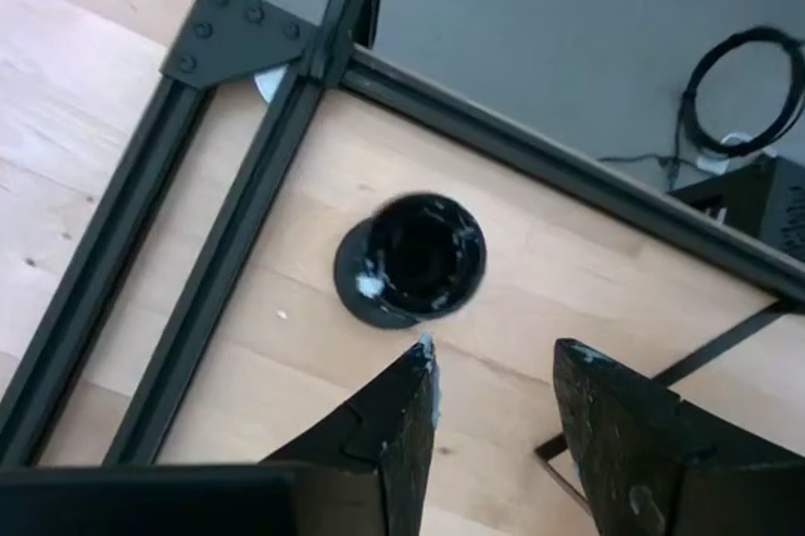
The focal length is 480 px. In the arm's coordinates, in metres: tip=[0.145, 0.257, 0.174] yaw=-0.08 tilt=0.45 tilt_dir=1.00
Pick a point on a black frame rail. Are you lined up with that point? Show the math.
Black frame rail: at (242, 37)
Going straight down, the gripper lands at: (398, 320)
Gap right in the picture ≈ -0.086 m
Gap up in the picture ≈ 0.153 m
Picture right, in the arm's axes = (cos(yaw), sin(yaw)) = (cos(-0.08), sin(-0.08)) = (0.997, -0.080)
Picture up, in the arm's axes = (-sin(yaw), cos(yaw)) = (0.080, 0.997)
Move = gap right * picture right + gap up * picture up = -0.086 * (0.997, -0.080) + 0.153 * (0.080, 0.997) = (-0.074, 0.159) m
Target = tip + move = (0.145, 0.257) + (-0.074, 0.159) = (0.071, 0.416) m
Length of the move = sqrt((-0.074)^2 + 0.159^2) = 0.175 m
Lined up (within 0.02 m)? 0.175 >= 0.02, so no
